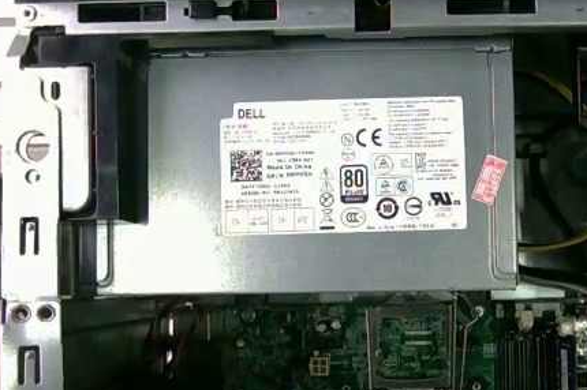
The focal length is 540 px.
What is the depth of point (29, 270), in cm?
15.8
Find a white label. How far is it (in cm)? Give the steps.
Position in the image: (324, 165)
Endpoints: (221, 169), (464, 163)
Size in the image = √((464 − 221)² + (169 − 163)²) = 243 px
True size ≈ 7.7 cm
Distance = focal length × true size / size in the image = 540 × 7.7 / 243 = 17.1 cm
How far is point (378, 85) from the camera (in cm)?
17.2
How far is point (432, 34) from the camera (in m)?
0.167
